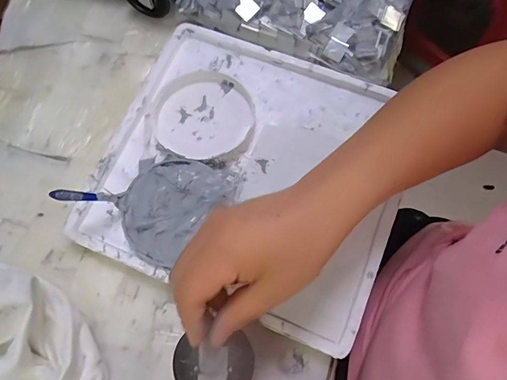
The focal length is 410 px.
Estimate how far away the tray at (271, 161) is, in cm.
39.2
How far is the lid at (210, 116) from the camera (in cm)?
40.8
